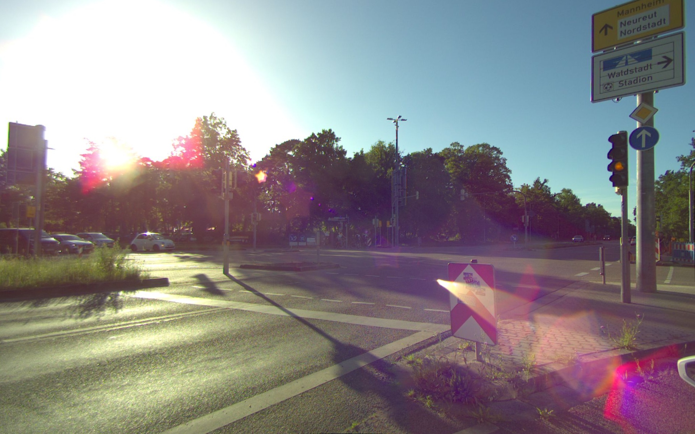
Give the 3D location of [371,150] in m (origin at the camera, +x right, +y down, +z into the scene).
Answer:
(4.13, -12.86, 69.04)

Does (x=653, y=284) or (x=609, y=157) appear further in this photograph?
(x=653, y=284)

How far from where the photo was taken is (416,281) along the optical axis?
9.55 metres

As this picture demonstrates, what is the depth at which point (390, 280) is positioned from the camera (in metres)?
9.72

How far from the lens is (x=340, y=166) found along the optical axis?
5705 cm

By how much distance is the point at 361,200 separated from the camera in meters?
54.3

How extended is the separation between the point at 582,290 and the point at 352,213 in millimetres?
46518

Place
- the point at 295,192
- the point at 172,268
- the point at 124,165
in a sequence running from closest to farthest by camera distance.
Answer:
the point at 172,268 < the point at 295,192 < the point at 124,165

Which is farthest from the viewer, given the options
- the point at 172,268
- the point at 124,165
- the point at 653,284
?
the point at 124,165

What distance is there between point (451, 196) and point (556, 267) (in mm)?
57805

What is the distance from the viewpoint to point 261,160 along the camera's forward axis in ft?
213

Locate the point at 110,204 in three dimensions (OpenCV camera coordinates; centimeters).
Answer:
(-5042, -297, 7486)

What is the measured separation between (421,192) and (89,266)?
58694 millimetres

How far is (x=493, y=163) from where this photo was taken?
70.2 metres

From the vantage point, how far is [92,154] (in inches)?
2709

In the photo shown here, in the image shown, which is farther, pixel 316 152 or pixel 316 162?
pixel 316 162

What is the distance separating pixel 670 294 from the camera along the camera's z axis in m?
8.03

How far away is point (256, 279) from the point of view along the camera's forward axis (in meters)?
9.50

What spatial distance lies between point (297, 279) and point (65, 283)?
511 centimetres

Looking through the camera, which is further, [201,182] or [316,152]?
[316,152]

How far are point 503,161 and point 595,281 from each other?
76.0 metres

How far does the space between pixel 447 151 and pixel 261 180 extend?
135 feet

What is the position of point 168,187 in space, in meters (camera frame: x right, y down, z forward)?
(-24.21, -4.12, 47.49)
